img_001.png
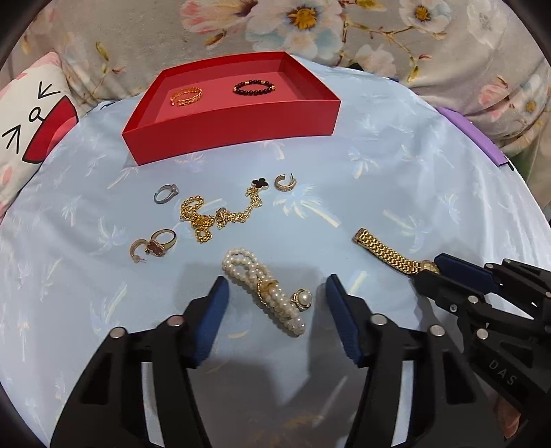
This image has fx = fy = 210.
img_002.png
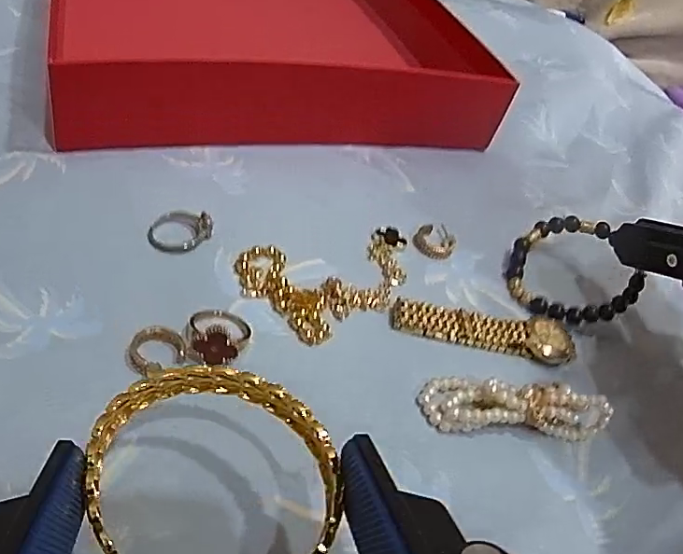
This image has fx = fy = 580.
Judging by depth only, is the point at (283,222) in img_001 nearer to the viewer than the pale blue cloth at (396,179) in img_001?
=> Yes
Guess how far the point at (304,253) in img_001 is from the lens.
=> Its depth is about 143 mm.
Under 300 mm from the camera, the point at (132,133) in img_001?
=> Yes
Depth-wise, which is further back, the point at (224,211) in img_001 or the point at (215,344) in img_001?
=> Farther: the point at (224,211) in img_001
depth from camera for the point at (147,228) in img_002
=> Approximately 212 mm.
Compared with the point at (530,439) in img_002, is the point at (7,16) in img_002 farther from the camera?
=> Yes
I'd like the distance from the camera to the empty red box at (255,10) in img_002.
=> Close to 377 mm.
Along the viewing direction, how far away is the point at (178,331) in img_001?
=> I'd say 68 mm.
